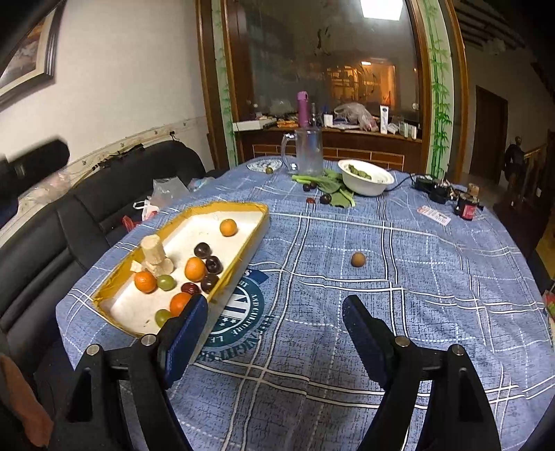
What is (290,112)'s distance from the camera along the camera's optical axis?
1.30 meters

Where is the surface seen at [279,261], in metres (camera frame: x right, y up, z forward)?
(0.008, -0.033, 0.322)

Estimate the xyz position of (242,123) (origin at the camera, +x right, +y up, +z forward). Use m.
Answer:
(-0.203, 0.763, 1.244)

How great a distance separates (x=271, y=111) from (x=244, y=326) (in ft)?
5.02

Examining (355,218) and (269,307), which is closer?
(269,307)

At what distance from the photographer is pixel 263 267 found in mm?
309

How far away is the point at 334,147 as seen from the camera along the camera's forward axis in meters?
1.11

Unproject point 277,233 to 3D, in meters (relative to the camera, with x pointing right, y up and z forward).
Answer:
(0.006, 0.011, 0.384)

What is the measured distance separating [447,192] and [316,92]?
1095mm

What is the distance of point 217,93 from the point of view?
1348mm

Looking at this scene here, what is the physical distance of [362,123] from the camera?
0.99 m

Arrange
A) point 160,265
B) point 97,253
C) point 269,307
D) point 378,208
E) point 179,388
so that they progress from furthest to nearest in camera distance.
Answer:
point 97,253 → point 378,208 → point 160,265 → point 269,307 → point 179,388

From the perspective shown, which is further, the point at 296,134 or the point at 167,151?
the point at 167,151

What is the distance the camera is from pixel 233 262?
0.26 metres

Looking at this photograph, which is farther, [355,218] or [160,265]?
[355,218]

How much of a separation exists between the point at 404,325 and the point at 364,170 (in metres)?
0.44

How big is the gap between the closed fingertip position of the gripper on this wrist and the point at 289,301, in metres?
0.14

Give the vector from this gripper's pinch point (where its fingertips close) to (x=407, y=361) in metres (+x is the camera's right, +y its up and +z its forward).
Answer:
(0.047, -0.008, -0.073)

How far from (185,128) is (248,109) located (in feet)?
1.82

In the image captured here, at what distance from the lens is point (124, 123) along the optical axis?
98.9cm

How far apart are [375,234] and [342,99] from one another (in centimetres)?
115.5

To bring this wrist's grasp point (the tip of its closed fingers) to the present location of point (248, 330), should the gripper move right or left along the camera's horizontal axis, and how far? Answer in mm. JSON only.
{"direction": "left", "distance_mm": 29}

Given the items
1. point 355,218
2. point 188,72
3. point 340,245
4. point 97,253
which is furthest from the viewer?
point 188,72

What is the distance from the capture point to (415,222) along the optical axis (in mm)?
376

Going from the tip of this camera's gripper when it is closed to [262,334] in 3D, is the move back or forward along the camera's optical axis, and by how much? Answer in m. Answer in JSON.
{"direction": "forward", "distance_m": 0.089}

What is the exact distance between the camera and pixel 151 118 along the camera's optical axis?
1169 mm

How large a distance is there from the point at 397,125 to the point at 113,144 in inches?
69.85
